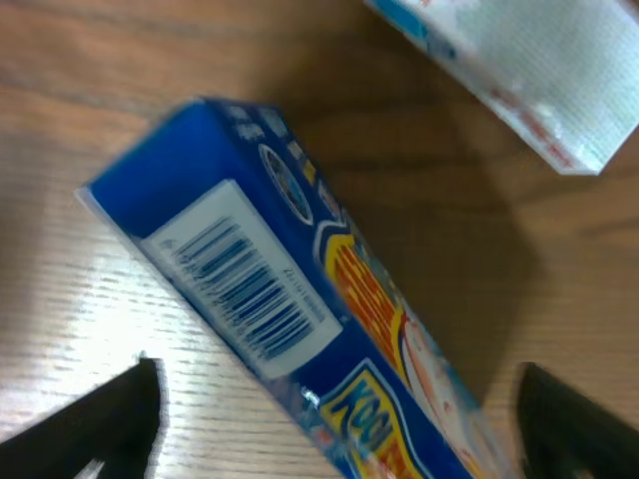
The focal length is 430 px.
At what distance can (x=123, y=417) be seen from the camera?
0.249 ft

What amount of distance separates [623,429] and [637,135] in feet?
0.54

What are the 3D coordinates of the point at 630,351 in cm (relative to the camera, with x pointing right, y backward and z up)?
(15.3, -20.4, -5.5)

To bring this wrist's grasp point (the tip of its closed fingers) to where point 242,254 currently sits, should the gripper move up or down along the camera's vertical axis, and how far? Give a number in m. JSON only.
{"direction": "up", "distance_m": 0.032}

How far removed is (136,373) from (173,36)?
12.7 cm

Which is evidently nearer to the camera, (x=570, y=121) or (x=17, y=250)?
(x=570, y=121)

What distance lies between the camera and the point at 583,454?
0.221ft

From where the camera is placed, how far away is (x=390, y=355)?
0.312 feet

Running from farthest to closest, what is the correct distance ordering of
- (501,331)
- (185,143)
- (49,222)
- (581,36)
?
1. (501,331)
2. (49,222)
3. (581,36)
4. (185,143)

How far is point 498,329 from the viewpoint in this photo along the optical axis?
19.5 centimetres

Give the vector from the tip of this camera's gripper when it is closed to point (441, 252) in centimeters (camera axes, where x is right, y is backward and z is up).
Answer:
(4.9, -9.0, 2.9)

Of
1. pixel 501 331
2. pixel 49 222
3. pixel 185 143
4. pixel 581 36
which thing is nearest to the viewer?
pixel 185 143

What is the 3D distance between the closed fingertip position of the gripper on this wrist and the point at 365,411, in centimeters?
1.1

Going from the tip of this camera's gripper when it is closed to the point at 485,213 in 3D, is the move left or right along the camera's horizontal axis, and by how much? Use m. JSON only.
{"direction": "right", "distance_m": 0.067}

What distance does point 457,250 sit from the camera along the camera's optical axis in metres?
0.18

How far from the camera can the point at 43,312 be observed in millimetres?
179

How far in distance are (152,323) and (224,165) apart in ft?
0.43

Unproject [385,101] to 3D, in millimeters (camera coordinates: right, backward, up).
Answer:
(26, -170, 55)

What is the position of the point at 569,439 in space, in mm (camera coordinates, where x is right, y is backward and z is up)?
(43, -71, -34)

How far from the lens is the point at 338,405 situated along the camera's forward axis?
0.274 feet

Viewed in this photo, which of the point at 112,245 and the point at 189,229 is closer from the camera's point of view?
the point at 189,229

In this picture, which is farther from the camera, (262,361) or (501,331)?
(501,331)

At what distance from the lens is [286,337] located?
0.08 meters

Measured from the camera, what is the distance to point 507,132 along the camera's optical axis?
176 mm

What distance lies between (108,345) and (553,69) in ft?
0.66

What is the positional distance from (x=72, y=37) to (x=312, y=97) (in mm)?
88

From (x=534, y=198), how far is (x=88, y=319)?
7.67 inches
